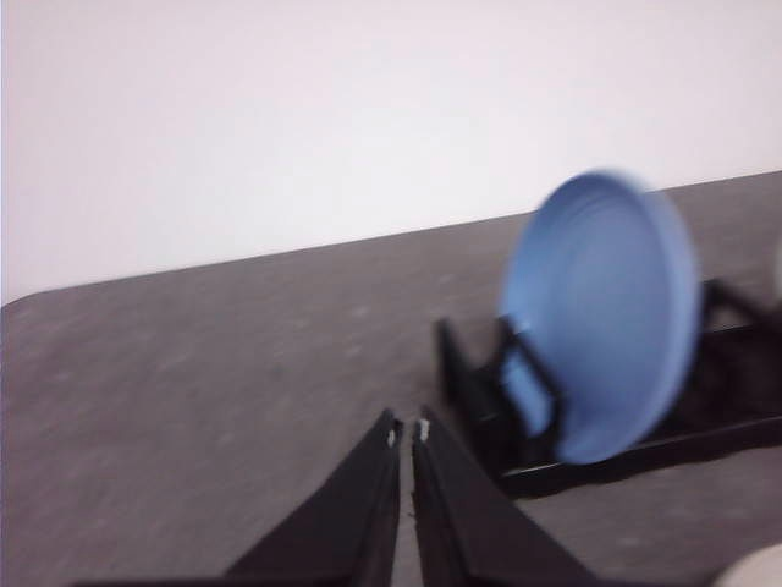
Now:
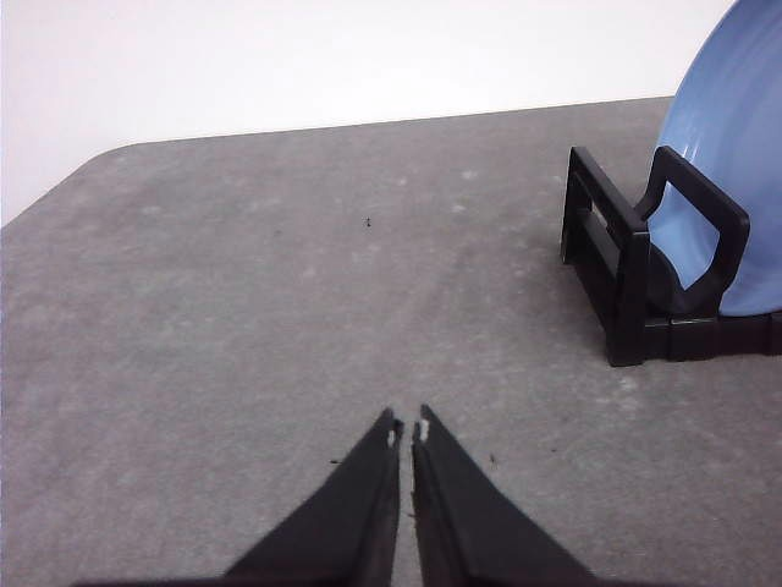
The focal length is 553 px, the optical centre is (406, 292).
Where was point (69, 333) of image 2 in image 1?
[5, 534]
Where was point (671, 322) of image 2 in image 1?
[524, 470]
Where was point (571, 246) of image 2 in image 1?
[450, 390]
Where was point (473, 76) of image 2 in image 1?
[356, 210]
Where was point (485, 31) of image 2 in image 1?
[362, 174]
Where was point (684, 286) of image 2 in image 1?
[532, 433]
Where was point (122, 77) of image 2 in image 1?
[17, 235]
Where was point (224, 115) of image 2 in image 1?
[123, 260]
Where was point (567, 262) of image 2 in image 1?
[446, 403]
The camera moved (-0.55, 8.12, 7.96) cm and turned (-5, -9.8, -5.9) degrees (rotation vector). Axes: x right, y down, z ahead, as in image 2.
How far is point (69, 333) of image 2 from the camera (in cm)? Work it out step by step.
Same point in image 1: (5, 534)
Lens distortion: small
Corrected for the turn = (5, 534) rotated by (5, 9.8, 5.9) degrees = (126, 426)
Disparity in y = 426 − 333 = 93 px
Pixels from centre = 426 − 292 = 134 px
Depth = (focal length × move down − pixels from centre × move ahead) ÷ disparity = (553 × 8.12 − 134 × 7.96) ÷ 93 = (4490.36 − 1066.64) ÷ 93 = 3423.72 ÷ 93 = 36.8 cm
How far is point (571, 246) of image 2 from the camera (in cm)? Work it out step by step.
Same point in image 1: (450, 390)
Lens distortion: small
Corrected for the turn = (450, 390) rotated by (5, 9.8, 5.9) degrees = (538, 352)
Disparity in y = 352 − 246 = 106 px
Pixels from centre = 352 − 292 = 60 px
Depth = (focal length × move down − pixels from centre × move ahead) ÷ disparity = (553 × 8.12 − 60 × 7.96) ÷ 106 = (4490.36 − 477.6) ÷ 106 = 4012.76 ÷ 106 = 37.9 cm
